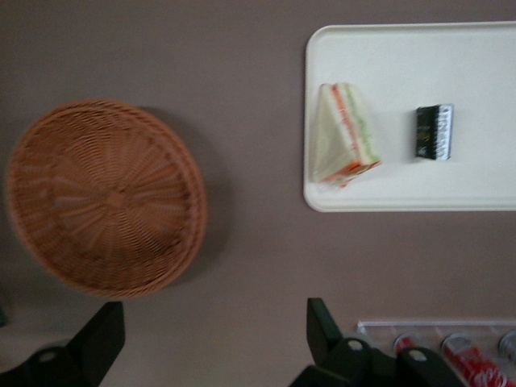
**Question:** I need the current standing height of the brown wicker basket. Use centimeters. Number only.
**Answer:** 5.9

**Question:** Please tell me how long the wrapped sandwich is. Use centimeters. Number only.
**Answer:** 14.7

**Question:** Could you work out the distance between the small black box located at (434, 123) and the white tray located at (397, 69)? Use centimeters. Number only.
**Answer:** 9.8

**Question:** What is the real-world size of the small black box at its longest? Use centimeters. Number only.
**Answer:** 7.0

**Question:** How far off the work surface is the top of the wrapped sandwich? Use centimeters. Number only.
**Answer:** 5.6

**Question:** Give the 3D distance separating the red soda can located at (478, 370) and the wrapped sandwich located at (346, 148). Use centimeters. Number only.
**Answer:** 38.9

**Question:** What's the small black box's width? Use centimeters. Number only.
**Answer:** 4.6

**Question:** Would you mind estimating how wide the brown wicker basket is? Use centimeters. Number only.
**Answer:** 29.0

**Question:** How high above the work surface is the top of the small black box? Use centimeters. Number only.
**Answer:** 5.8

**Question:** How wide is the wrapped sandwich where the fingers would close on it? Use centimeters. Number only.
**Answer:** 8.1

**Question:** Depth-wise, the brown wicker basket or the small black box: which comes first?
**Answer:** small black box

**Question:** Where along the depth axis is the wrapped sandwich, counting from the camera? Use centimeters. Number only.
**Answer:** 43.6

